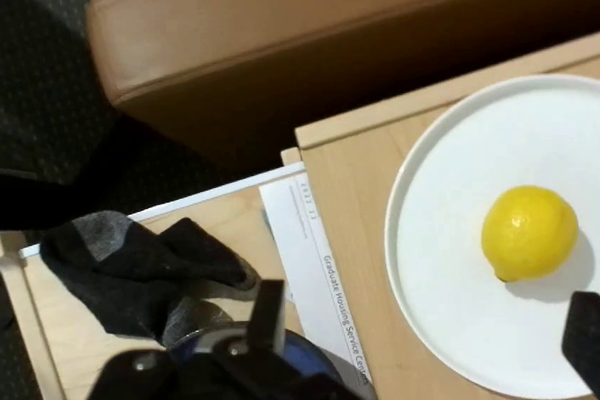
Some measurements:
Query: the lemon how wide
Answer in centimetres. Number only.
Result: 6.9
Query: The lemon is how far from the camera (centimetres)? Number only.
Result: 37.3
